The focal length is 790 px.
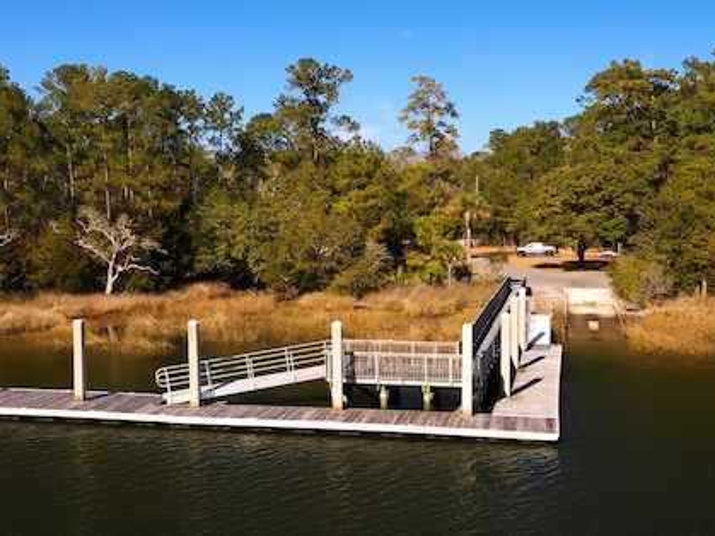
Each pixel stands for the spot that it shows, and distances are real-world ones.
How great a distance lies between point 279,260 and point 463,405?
26828mm

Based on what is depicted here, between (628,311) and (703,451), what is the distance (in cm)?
2106

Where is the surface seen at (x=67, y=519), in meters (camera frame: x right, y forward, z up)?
(-5.79, 15.71, -5.02)

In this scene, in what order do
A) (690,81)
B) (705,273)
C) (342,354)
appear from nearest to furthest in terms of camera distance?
(342,354)
(705,273)
(690,81)

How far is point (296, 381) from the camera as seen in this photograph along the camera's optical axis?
22.7 metres

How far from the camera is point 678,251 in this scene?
139 ft

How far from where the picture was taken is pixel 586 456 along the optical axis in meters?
18.7

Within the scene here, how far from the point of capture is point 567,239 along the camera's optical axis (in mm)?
59399

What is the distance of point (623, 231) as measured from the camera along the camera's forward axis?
5701cm

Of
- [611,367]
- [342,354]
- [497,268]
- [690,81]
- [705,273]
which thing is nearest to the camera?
[342,354]

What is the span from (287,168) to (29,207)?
61.1 feet

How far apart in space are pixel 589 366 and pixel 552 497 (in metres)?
13.1

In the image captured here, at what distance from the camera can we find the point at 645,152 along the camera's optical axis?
60.7 m

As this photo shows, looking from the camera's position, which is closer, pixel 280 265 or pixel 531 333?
pixel 531 333

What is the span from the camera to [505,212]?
78644mm

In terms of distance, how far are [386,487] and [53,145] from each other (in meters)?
45.8

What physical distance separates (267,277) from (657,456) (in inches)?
1217

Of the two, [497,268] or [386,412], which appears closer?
[386,412]

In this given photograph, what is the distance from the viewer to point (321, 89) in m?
58.1

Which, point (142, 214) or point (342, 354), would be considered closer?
point (342, 354)

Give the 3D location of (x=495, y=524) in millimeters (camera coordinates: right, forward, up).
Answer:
(2667, 15241, -4957)

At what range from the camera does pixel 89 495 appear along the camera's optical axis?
16.9 metres

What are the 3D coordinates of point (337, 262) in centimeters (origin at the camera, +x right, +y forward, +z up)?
(-120, 4603, 35)
